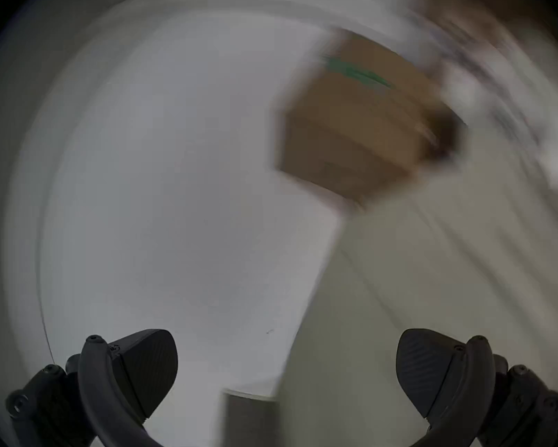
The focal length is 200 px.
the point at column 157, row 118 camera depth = 1.073 m
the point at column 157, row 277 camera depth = 1.049 m
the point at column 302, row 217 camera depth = 1.106 m
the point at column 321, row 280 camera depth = 1.084 m
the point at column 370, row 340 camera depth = 0.451 m
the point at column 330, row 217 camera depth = 1.116 m
